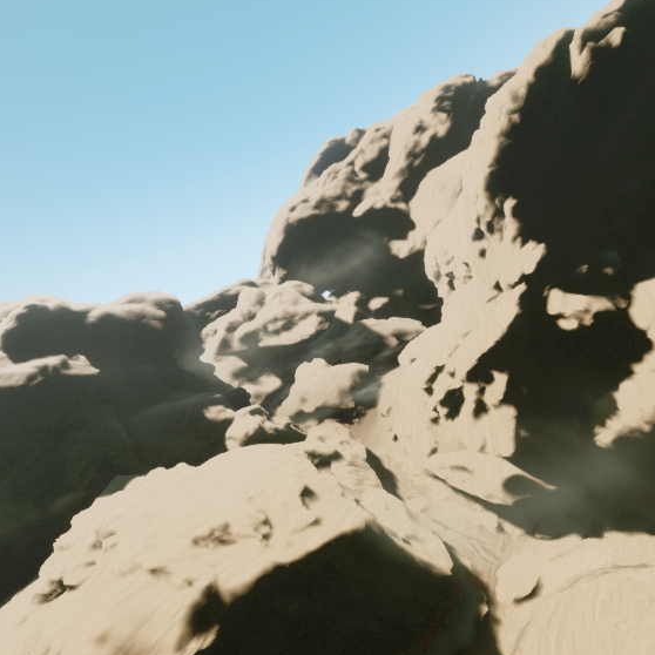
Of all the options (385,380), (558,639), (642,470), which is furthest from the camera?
(385,380)

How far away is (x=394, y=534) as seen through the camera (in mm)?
35726

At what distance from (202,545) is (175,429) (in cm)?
2992

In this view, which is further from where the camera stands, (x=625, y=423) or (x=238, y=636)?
(x=625, y=423)

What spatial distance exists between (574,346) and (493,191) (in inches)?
714

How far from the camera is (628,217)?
3864 centimetres

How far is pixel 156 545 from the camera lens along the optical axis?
96.8 ft

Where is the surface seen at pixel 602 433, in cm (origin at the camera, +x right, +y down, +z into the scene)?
(2366, 907, 3354)

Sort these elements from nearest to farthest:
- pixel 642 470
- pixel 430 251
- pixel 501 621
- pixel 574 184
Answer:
pixel 501 621
pixel 642 470
pixel 574 184
pixel 430 251

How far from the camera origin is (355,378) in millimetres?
73962

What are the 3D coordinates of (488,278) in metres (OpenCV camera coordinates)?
(19.30, -5.94, 45.46)

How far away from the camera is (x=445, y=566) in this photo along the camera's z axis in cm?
3337

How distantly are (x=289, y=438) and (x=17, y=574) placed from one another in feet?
109

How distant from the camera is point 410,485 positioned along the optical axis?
1908 inches

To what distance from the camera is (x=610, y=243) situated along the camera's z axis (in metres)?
39.0

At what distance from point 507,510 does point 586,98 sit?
3971 cm

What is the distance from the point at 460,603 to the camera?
1266 inches

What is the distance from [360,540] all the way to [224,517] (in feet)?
38.0

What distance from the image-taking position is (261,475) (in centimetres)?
3904

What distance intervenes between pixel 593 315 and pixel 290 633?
119 ft

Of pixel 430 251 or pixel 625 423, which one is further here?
pixel 430 251

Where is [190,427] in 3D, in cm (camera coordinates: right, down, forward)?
(-2093, 1519, 5741)
